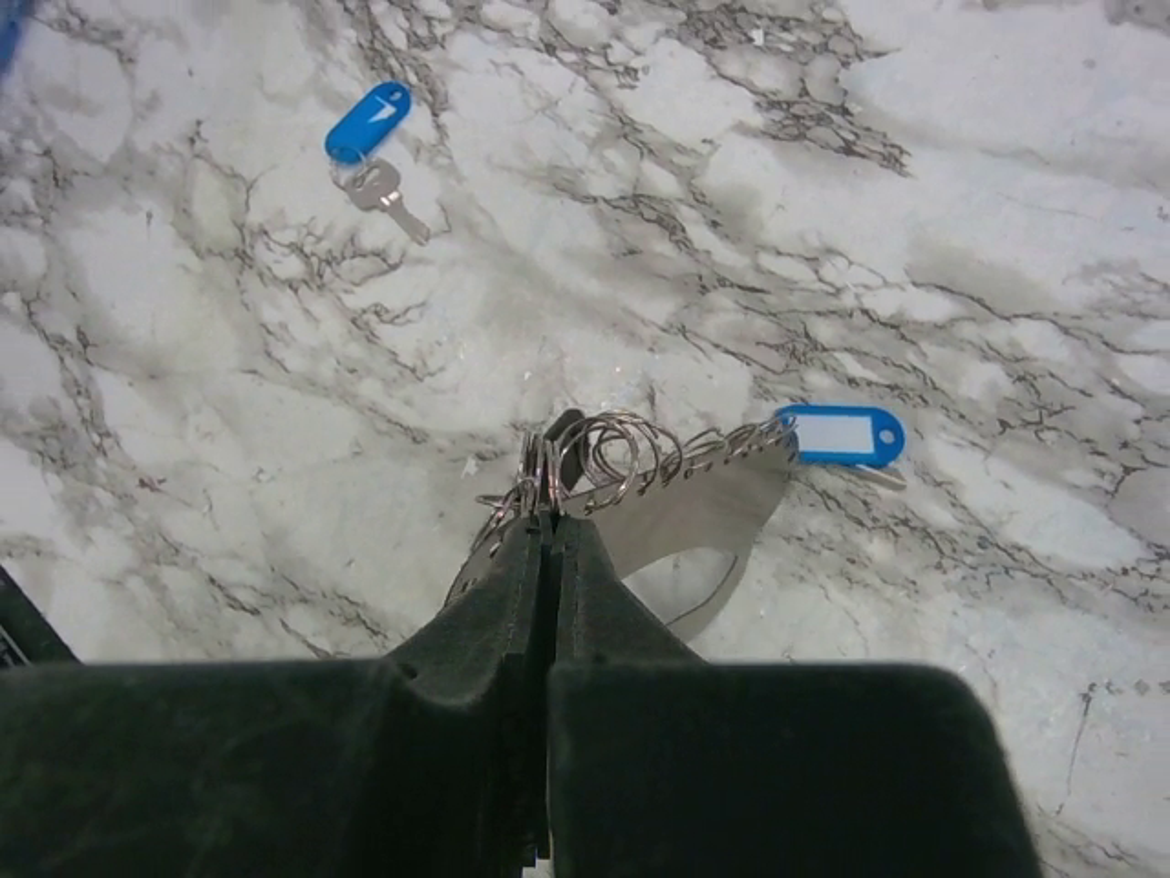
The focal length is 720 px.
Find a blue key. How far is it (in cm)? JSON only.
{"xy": [384, 108], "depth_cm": 33.6}
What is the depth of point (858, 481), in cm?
26.3
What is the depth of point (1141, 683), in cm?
23.2
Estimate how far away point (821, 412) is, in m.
0.27
